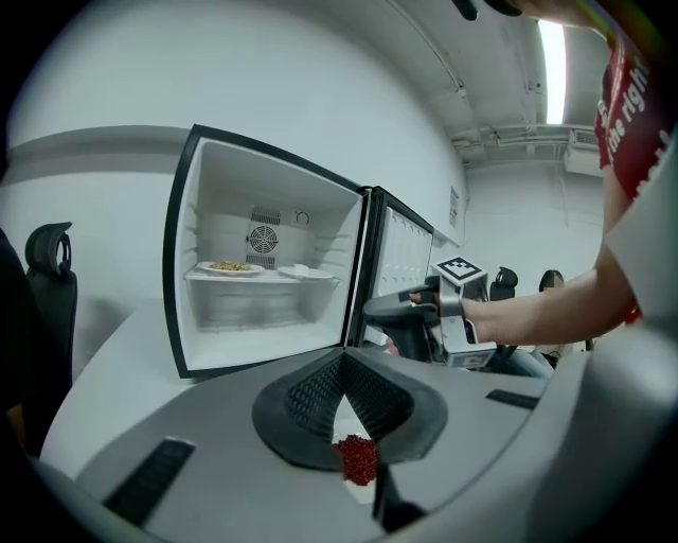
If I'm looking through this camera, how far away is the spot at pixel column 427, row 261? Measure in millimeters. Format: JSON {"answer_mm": 655}
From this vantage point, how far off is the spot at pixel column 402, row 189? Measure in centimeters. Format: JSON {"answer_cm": 118.0}
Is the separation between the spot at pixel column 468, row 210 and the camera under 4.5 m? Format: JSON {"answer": true}
